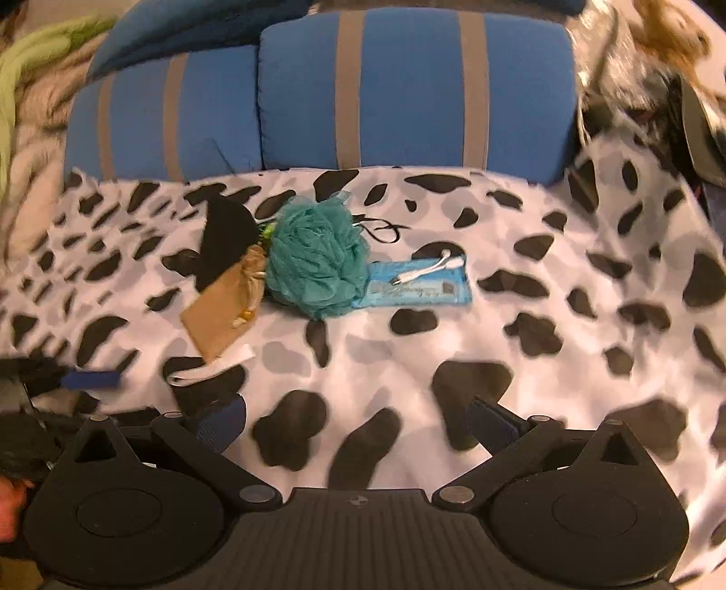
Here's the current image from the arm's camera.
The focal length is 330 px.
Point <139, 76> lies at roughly fifty centimetres from the camera.
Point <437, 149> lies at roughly fifty-two centimetres from the camera.
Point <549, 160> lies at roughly forty-seven centimetres from the camera.
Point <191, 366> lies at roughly thirty-three centimetres from the camera.
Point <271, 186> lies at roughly fifty-eight centimetres from the camera.
